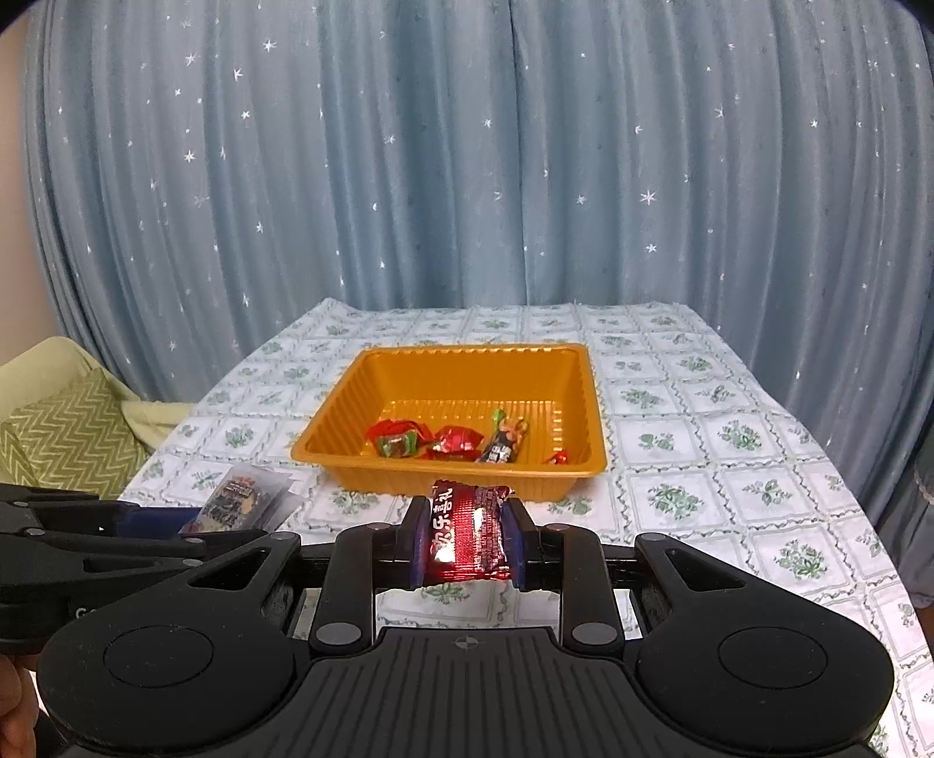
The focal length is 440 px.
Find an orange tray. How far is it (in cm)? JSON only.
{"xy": [436, 388], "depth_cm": 53.0}
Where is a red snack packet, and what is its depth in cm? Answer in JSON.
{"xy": [465, 533], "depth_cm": 12.5}
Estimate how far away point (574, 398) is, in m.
0.444
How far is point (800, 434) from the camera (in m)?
0.404
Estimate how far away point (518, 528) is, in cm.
10.7
